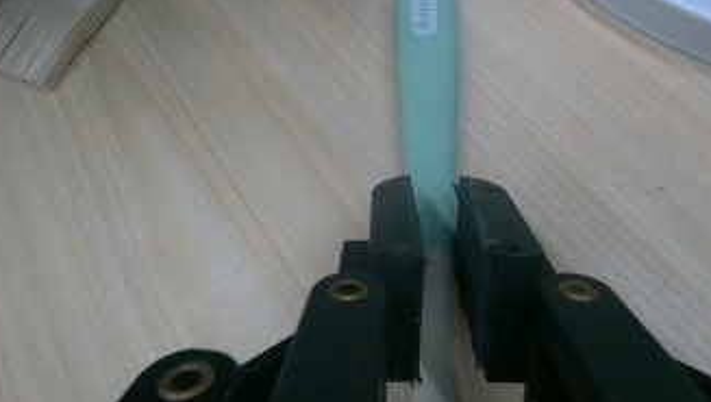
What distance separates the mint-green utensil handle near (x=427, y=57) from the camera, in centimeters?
11.5 centimeters.
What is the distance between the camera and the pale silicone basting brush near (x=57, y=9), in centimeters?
15.5 centimeters.
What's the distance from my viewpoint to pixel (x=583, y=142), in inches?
4.7 inches.
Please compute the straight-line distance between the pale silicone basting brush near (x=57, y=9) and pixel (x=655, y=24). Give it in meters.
0.181 meters.
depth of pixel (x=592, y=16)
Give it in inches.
5.2 inches.
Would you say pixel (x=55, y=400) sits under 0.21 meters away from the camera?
Yes.
